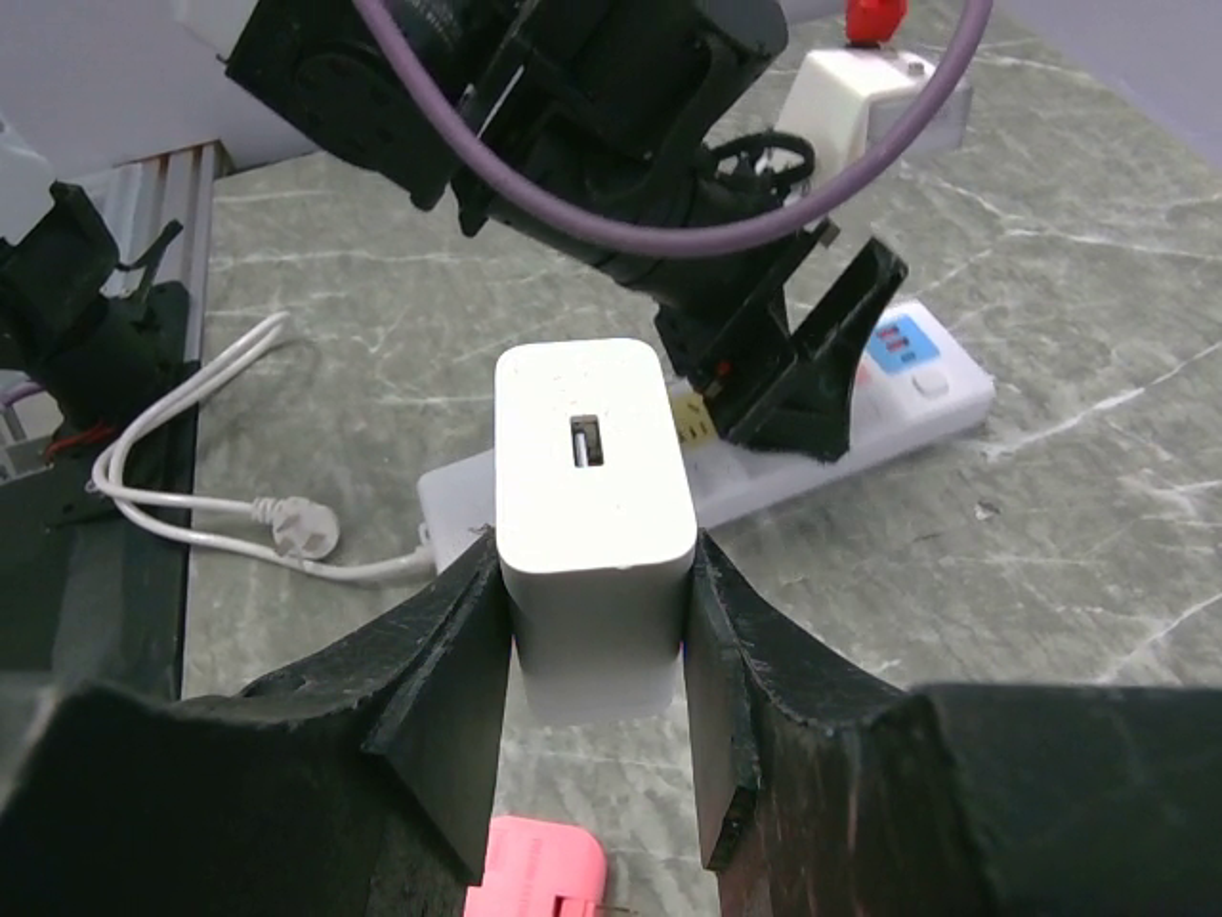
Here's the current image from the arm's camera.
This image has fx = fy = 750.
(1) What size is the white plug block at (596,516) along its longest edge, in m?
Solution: 0.077 meters
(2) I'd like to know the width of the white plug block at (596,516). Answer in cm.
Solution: 3.1 centimeters
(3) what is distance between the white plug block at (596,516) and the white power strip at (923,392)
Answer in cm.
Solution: 32.0 centimeters
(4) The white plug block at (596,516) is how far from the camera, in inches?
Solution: 4.7 inches
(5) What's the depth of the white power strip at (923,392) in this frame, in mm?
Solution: 393 millimeters
